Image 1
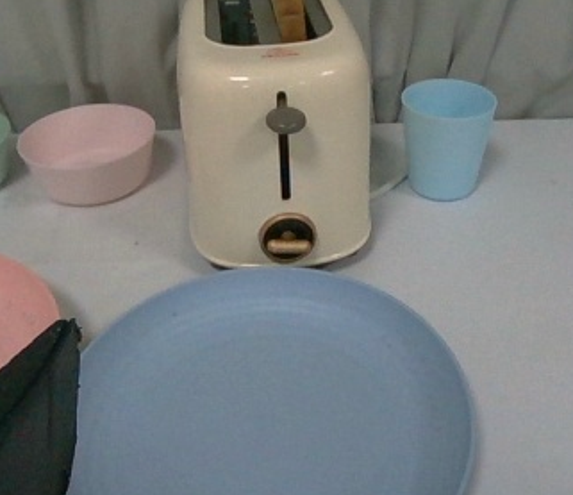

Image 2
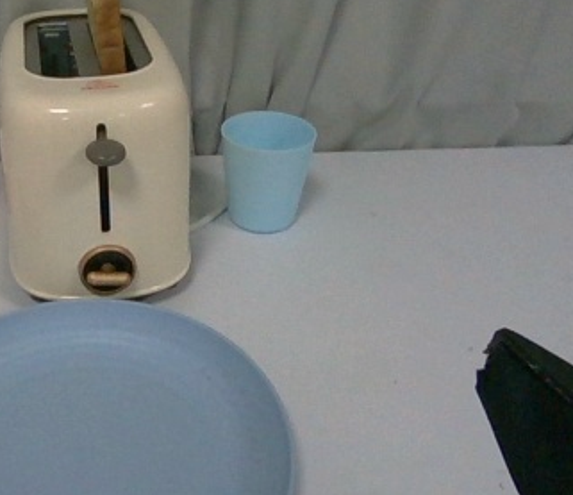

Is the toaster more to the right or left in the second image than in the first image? left
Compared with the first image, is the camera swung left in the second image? no
